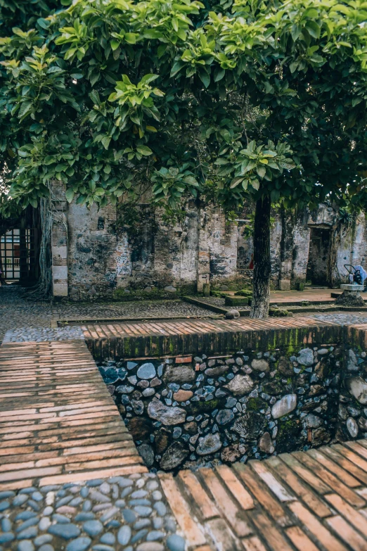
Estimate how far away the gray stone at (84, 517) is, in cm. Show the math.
Edges: (74, 517), (95, 515)
Actual size ≈ 8.2 cm
Apparent size = √((95 − 74)² + (517 − 515)²) = 21 px
Focal length ≈ 400 px
Depth = focal length × actual size ÷ apparent size = 400 × 8.2 ÷ 21 = 156.2 cm
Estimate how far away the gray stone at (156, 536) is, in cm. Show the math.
Edges: (147, 535), (165, 535)
Actual size ≈ 7.0 cm
Apparent size = 165 − 147 = 18 px
Depth = focal length × actual size ÷ apparent size = 400 × 7.0 ÷ 18 = 155.6 cm
